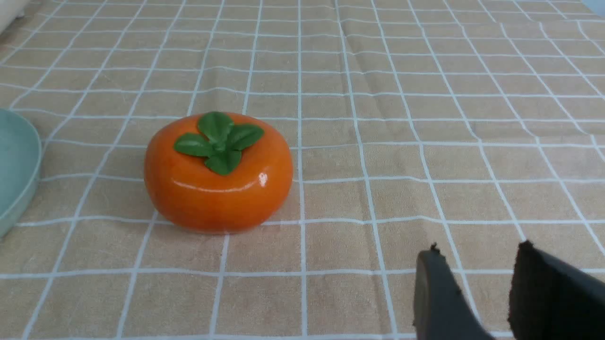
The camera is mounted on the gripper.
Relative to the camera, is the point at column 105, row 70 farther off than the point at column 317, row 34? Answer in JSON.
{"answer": false}
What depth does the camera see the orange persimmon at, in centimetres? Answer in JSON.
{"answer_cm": 24.1}
